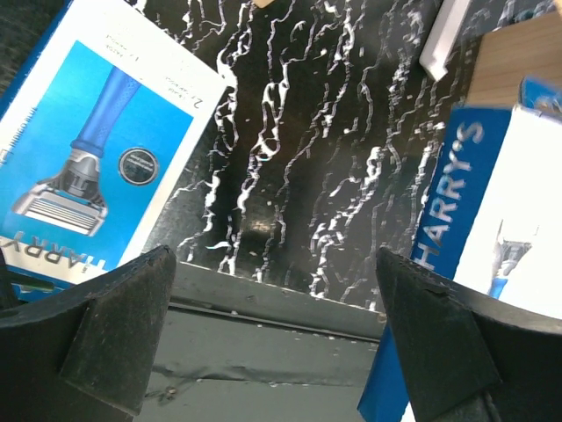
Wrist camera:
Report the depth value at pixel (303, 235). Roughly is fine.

15 in

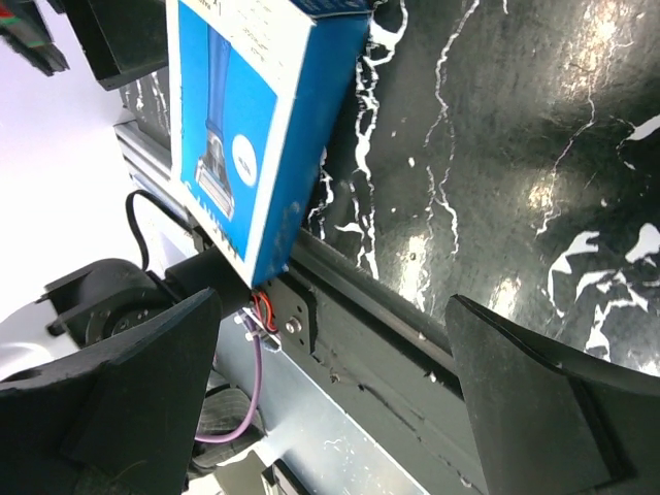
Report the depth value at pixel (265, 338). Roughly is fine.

17 in

